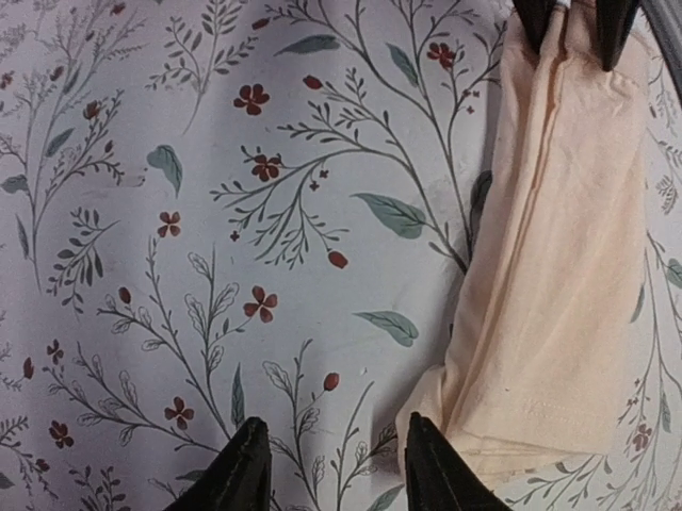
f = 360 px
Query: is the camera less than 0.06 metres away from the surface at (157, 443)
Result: no
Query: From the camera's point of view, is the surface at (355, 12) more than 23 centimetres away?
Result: no
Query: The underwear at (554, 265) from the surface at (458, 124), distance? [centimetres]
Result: ~7.6 centimetres
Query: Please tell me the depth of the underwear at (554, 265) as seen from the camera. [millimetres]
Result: ~121 millimetres
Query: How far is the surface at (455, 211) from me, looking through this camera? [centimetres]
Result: ~14.8 centimetres
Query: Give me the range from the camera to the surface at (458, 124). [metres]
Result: ~0.154 metres
